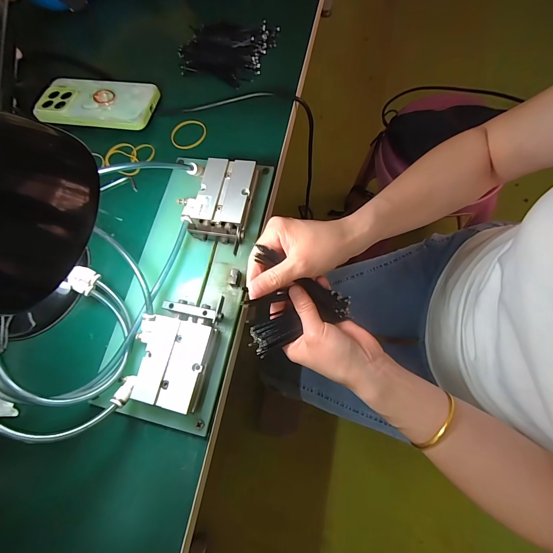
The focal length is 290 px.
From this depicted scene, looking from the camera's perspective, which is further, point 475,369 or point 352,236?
point 475,369

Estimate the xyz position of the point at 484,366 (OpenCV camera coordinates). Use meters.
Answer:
(0.225, 0.097, 0.316)

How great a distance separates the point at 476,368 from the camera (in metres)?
0.32

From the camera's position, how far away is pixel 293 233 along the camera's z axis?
263 millimetres

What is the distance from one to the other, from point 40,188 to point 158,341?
0.506 feet

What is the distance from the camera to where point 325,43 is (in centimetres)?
161.2

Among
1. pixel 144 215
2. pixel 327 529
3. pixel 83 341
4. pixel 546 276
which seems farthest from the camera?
pixel 327 529

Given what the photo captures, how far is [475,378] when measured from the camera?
32.7 centimetres

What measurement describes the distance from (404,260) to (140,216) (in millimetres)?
408

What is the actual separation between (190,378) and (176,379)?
0.01 meters

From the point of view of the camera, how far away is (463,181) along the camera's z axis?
30.3cm

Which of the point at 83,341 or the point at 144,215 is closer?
the point at 83,341

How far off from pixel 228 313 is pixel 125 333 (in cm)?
9.9

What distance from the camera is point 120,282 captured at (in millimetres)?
316

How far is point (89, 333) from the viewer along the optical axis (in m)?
0.30

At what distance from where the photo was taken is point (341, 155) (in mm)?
1388

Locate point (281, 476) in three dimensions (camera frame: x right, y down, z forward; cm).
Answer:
(1.4, 60.5, 88.4)

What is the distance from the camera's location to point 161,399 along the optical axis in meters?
0.25

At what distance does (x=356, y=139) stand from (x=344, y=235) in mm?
1290

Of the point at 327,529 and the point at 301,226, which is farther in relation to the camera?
the point at 327,529

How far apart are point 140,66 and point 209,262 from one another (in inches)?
13.46

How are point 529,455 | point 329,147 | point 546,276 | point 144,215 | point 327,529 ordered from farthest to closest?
point 329,147
point 327,529
point 144,215
point 529,455
point 546,276

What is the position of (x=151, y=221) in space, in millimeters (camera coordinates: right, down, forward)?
(-144, -64, 336)
